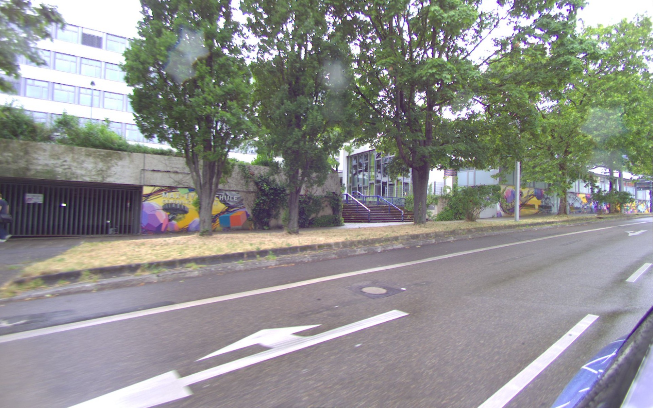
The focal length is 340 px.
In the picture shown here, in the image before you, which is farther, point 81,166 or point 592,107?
point 592,107

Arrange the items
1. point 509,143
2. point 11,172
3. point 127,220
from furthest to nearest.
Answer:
point 509,143
point 127,220
point 11,172

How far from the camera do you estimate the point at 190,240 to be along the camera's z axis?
11.0m

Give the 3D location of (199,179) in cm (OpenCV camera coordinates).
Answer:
(-449, -74, 1237)

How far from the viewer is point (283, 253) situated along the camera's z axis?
8973 millimetres

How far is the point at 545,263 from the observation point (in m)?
8.56

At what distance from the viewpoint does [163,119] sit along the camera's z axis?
439 inches

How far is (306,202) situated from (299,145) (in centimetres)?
1058

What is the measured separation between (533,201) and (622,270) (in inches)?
1255

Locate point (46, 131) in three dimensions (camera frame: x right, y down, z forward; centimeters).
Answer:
(-1257, -301, 1541)

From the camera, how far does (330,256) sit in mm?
9323

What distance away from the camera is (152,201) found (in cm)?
1676

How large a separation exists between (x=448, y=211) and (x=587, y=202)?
23482mm

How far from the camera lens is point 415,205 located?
17767mm

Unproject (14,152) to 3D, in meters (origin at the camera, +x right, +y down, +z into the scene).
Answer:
(-12.90, -1.93, 14.18)

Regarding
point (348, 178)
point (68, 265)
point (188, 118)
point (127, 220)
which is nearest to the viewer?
point (68, 265)

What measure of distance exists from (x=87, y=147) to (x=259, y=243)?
11.3 metres

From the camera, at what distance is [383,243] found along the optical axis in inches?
443

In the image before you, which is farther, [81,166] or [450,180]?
[450,180]

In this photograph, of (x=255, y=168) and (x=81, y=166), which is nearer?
(x=81, y=166)

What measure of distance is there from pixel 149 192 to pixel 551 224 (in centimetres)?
2290

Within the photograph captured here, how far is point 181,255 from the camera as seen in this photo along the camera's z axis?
7639mm

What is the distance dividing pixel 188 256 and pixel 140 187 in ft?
40.5
